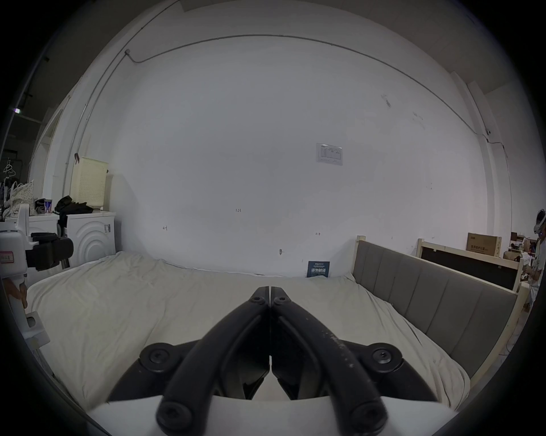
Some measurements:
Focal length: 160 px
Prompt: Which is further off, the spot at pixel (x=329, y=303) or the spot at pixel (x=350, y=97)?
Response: The spot at pixel (x=350, y=97)

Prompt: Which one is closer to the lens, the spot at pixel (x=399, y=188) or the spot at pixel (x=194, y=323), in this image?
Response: The spot at pixel (x=194, y=323)

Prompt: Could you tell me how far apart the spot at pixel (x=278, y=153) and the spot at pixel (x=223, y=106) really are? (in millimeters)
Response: 671 mm

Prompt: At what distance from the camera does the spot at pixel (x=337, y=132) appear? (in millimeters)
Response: 1178 mm

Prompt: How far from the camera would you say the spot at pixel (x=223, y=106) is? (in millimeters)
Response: 1146 mm

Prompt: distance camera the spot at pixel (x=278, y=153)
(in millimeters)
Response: 1178 mm

